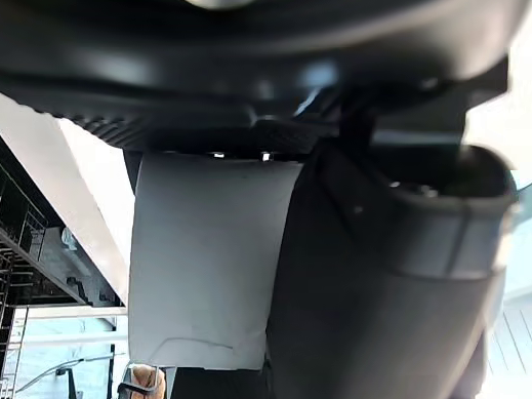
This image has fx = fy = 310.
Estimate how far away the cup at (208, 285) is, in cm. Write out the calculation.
True span: about 5.2 cm
Opposite edges: (202, 367), (219, 161)
Span in pixels = sqrt((219 - 202)^2 + (367 - 161)^2) = 207 px
Depth = focal length * true span / span in pixels = 310 * 5.2 / 207 = 7.8 cm
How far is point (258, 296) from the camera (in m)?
0.074
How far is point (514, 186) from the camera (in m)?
0.043
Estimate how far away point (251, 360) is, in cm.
7.6
